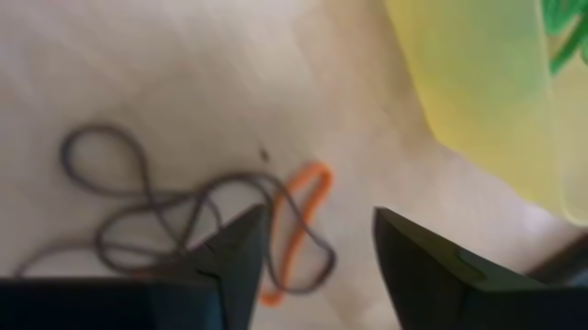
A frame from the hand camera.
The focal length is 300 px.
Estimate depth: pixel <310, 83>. 12.7 cm
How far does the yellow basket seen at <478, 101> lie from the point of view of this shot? 10.5 cm
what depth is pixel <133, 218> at 12.3 cm
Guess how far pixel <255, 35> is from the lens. 11.4 cm
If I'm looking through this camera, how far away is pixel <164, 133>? 11.6 cm
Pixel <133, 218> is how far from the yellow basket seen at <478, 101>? 14.1 cm
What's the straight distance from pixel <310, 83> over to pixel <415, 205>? 9.4 cm
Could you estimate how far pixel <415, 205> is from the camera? 16.9 cm
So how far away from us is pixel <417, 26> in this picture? 11.0 cm
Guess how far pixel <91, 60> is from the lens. 10.1 cm
